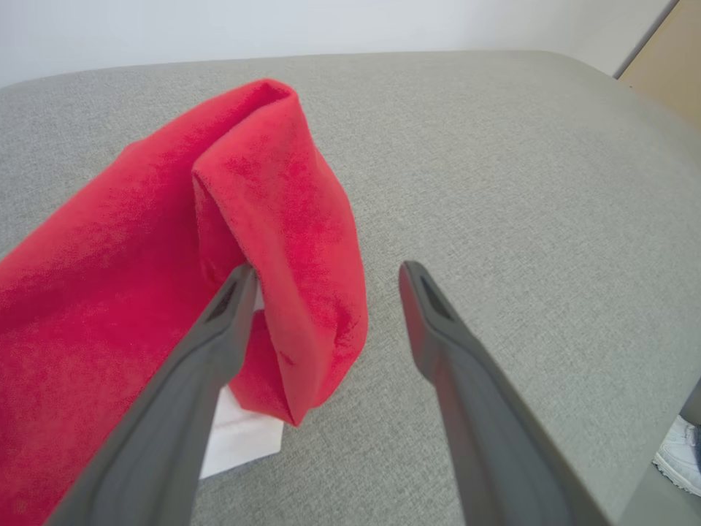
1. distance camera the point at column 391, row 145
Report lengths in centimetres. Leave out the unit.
32.3
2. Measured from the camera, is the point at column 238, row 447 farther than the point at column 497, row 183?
No
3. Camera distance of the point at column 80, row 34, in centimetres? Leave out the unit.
32.4
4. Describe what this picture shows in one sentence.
Two dark gripper fingers reach over a grey speckled surface where a folded red cloth lies partly on top of something flat and white, with a white shoe visible at the right edge.
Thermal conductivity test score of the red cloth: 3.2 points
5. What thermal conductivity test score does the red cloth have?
The red cloth's thermal conductivity test score is 3.2 points.
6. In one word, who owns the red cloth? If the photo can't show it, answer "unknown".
Unknown
